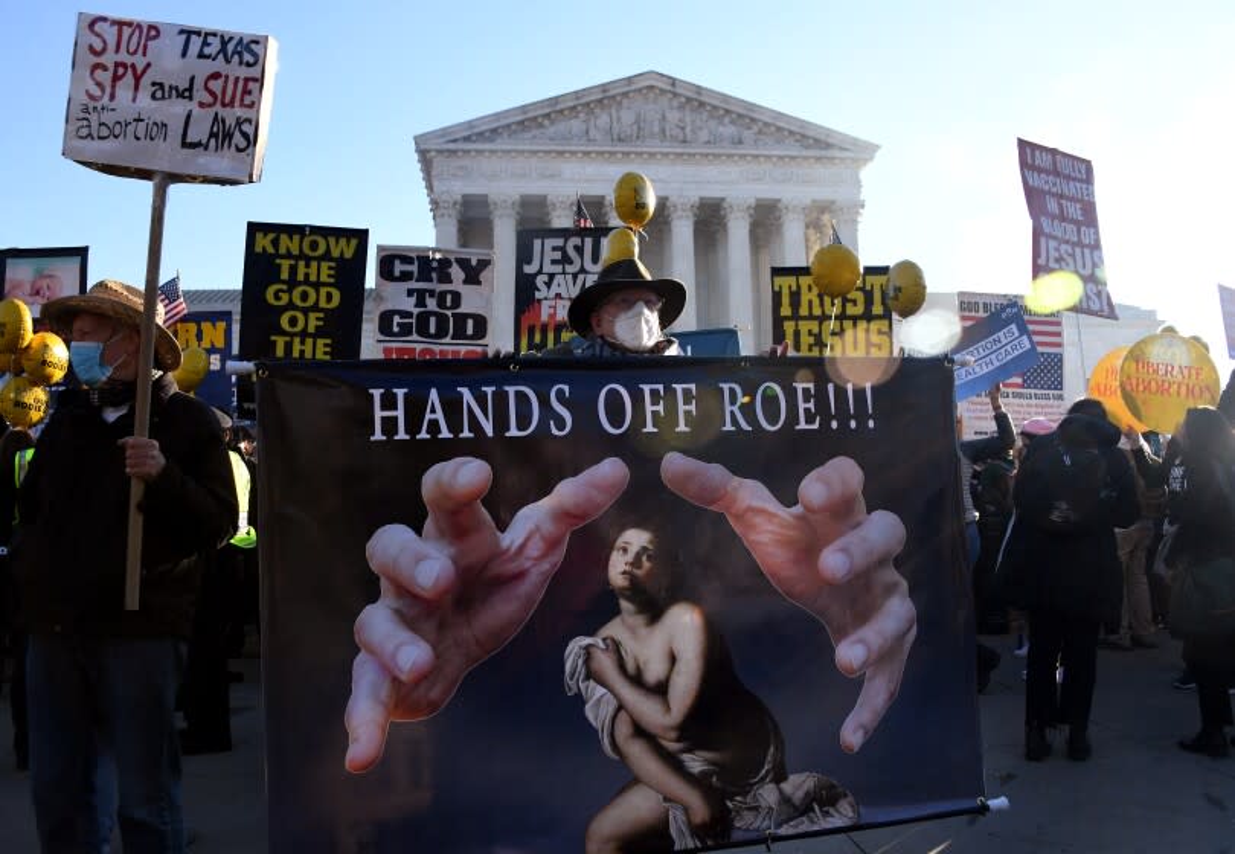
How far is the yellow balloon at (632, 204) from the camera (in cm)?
594.5
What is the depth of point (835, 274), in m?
4.730
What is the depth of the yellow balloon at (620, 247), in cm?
476.8
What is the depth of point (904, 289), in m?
4.984
